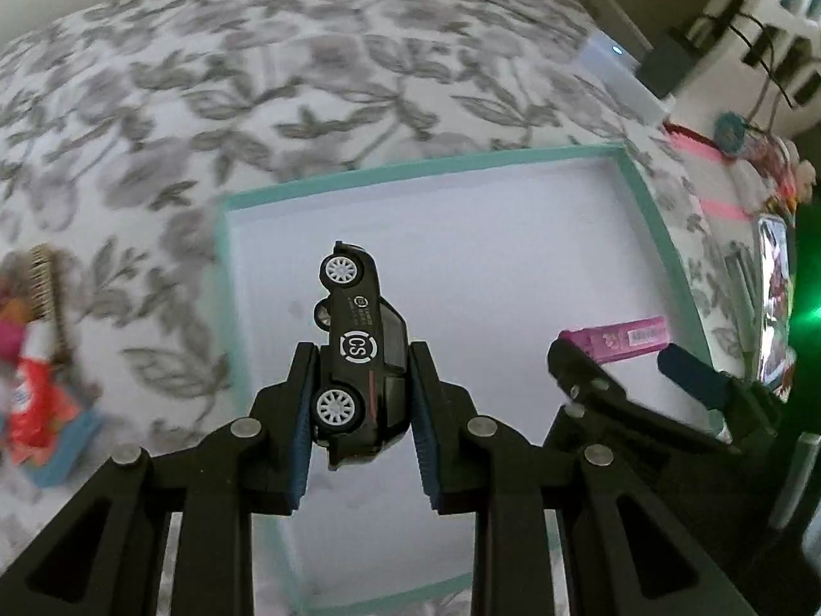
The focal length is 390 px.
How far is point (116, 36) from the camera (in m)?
0.315
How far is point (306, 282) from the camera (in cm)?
22.1
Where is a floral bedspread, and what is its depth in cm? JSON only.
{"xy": [98, 135], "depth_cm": 25.9}
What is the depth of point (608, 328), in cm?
16.4
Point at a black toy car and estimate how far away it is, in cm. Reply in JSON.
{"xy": [360, 398], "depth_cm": 9.9}
